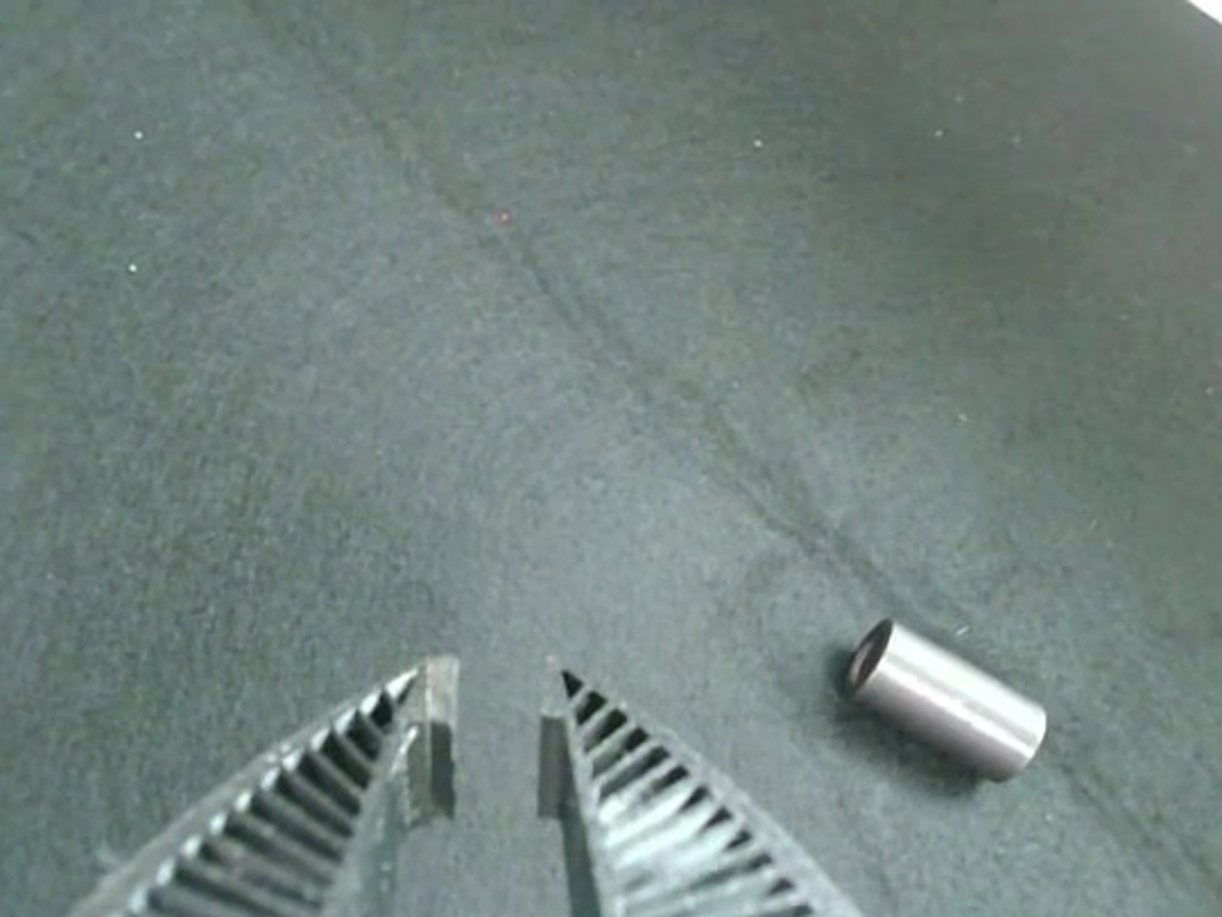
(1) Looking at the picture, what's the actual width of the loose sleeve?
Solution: It measures about 0.7 in.
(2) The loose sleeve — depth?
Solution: Depth: 7.7 in.
